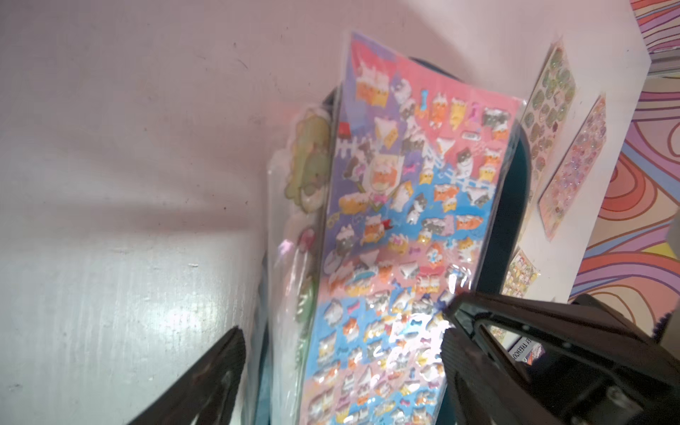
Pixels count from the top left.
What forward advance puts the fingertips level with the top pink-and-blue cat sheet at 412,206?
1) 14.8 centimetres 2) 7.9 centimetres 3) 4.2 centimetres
3
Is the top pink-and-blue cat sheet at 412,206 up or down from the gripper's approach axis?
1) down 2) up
2
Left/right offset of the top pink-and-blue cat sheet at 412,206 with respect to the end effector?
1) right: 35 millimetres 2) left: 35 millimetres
1
